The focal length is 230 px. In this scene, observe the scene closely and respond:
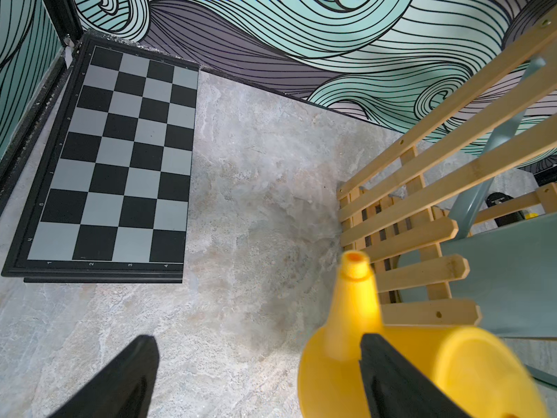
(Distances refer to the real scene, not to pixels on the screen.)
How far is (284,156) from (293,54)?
18.6 cm

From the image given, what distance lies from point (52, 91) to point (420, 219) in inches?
21.48

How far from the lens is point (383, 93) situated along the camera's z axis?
522 millimetres

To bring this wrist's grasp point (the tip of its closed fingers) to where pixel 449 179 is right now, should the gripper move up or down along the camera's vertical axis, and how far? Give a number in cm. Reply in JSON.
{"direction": "up", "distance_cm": 7.9}

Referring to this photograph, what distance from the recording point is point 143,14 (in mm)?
373

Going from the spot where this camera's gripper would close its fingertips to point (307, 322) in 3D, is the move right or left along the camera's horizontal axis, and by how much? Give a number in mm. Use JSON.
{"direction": "right", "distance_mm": 47}

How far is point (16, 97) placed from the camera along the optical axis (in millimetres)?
300

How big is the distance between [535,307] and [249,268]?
0.303 meters

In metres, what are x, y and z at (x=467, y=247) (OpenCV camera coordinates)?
(0.236, 0.045, 0.319)

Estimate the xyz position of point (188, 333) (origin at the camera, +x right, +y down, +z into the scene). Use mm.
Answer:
(-105, 136, 262)

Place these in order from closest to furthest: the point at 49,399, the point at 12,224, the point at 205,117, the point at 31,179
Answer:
the point at 49,399, the point at 12,224, the point at 31,179, the point at 205,117

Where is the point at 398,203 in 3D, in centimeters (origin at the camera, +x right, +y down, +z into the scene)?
(14.4, -0.6, 29.9)

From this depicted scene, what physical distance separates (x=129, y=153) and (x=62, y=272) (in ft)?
0.463

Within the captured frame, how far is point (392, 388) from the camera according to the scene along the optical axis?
7.6 centimetres

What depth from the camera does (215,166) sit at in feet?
1.168

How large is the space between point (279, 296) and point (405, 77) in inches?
18.42

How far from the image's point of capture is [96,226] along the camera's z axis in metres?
0.233

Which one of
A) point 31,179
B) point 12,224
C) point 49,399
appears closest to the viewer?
point 49,399

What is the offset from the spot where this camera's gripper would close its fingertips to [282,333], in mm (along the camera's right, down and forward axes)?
(12, 99, 209)

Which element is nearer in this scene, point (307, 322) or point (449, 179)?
point (449, 179)

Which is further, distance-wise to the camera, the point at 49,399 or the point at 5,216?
the point at 5,216

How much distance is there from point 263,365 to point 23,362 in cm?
24.3

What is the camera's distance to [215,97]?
1.331ft

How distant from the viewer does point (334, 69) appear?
471mm

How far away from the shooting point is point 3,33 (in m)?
0.269

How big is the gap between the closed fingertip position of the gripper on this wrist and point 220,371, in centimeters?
21.6

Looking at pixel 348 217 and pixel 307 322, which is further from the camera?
pixel 348 217
